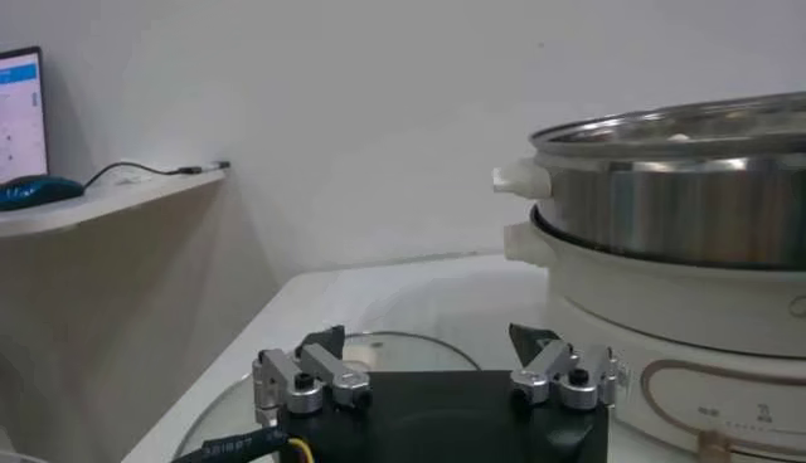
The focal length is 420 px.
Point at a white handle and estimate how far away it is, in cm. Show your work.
Pixel: (522, 179)
Edge pixels: (493, 179), (549, 179)
Size in the image = 549 − 493 = 56 px
True size ≈ 4.5 cm
Distance from the camera = focal length × true size / size in the image = 420 × 4.5 / 56 = 33.8 cm
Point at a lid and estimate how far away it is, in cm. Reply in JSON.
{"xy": [382, 351], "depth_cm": 45.7}
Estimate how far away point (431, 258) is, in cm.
72.9
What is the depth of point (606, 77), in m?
0.61
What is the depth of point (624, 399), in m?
0.29
